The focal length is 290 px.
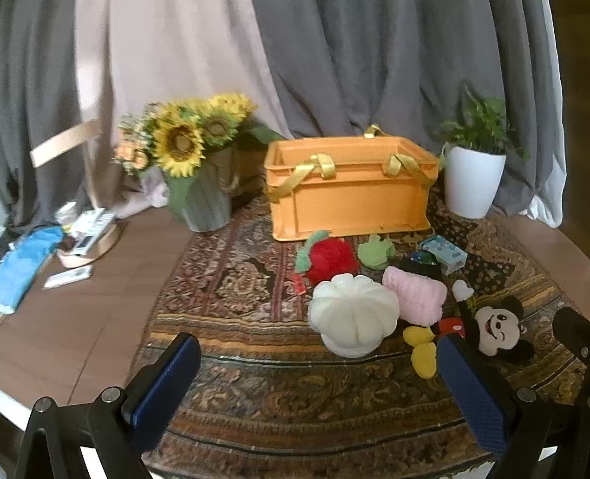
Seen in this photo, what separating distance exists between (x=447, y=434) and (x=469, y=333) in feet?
0.38

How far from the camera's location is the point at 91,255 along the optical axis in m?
0.51

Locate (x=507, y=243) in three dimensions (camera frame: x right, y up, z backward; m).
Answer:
(0.416, -0.003, -0.449)

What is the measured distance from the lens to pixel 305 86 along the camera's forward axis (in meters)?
0.56

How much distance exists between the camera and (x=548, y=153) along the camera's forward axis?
43.3cm

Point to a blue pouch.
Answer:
(20, 270)

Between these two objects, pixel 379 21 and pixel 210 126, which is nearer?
pixel 210 126

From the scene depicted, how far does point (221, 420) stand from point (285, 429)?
0.07 metres

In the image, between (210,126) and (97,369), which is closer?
(97,369)

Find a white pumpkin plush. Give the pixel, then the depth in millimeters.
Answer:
[353,312], 283 millimeters

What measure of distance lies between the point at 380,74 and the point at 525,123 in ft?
1.12

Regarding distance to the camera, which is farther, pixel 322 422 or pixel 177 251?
pixel 177 251

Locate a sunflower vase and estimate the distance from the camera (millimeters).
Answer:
[203, 203], 532 millimeters

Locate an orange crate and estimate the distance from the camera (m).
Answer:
[350,191], 0.463 m

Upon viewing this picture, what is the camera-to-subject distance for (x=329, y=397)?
0.852ft

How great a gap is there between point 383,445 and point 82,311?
501mm

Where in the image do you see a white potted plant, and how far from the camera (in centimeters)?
(473, 184), 49.6 centimeters

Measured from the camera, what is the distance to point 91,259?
1.686 feet

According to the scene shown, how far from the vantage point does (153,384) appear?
0.234 ft

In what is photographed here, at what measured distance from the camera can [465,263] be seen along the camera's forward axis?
0.41m

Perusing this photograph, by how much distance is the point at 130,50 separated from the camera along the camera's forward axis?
467 millimetres

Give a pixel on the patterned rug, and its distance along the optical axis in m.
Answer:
[238, 291], 0.413 m

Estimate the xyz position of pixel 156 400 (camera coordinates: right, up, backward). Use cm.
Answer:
(-4.3, -4.8, -6.9)
